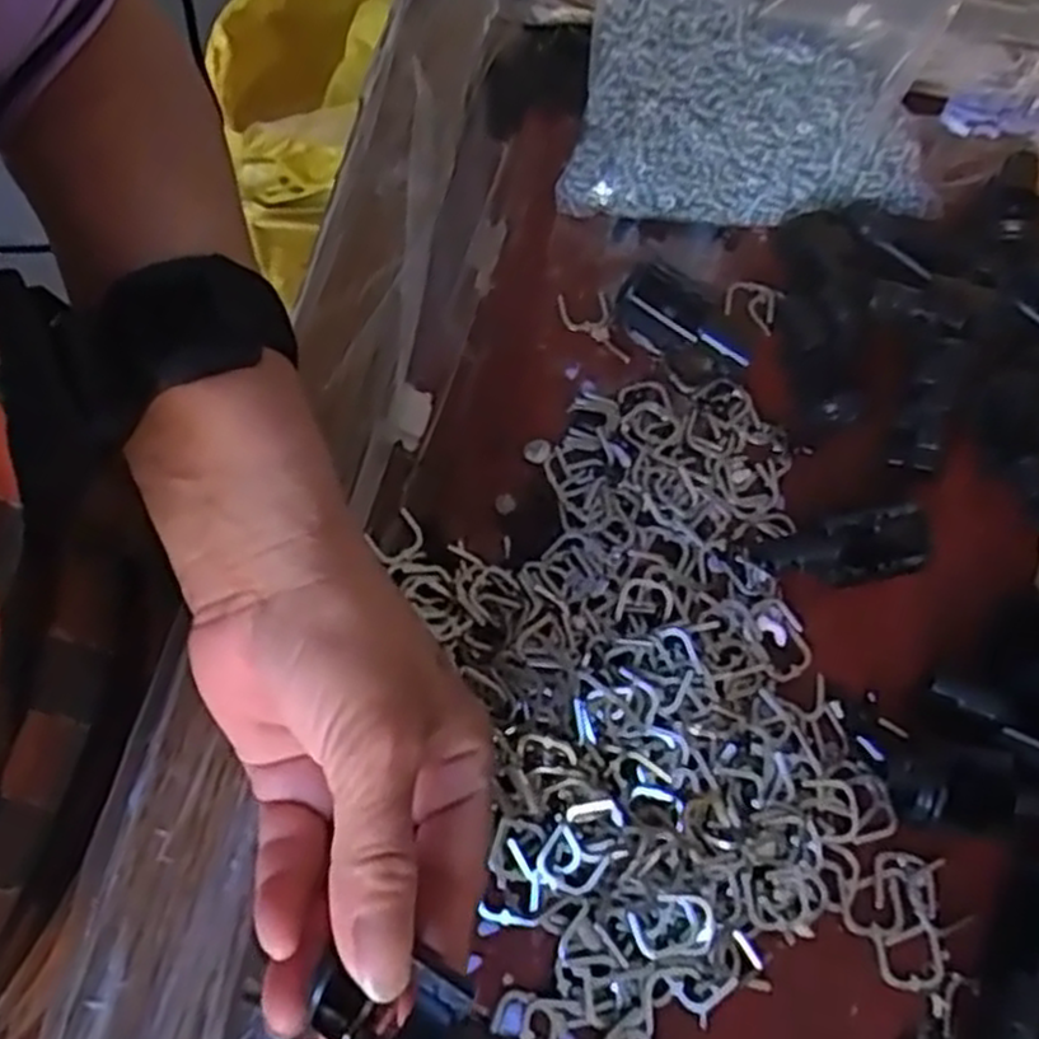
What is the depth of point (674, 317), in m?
0.338
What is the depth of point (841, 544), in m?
0.302
